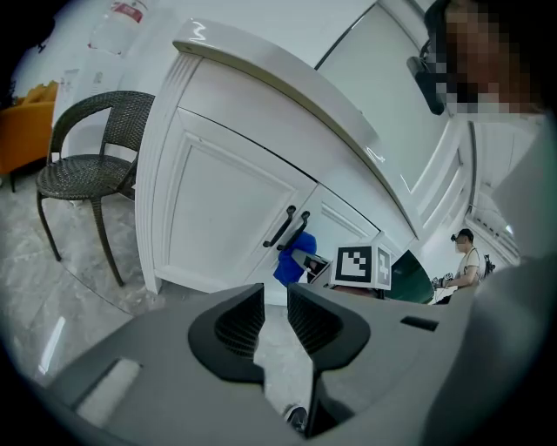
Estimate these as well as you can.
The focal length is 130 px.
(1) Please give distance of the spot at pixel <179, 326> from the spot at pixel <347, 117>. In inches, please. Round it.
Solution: The distance is about 12 inches.
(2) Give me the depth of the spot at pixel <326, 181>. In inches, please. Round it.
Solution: Estimated at 10 inches.
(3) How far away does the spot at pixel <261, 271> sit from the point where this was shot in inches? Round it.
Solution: That's 15 inches.
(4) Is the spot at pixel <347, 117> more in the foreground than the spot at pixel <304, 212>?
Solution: Yep
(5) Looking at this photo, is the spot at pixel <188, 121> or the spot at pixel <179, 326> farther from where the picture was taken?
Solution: I'd go with the spot at pixel <188, 121>.
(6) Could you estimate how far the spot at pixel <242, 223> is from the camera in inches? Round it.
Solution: Depth: 11 inches.
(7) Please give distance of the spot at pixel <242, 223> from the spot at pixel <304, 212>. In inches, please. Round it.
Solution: Close to 5 inches.
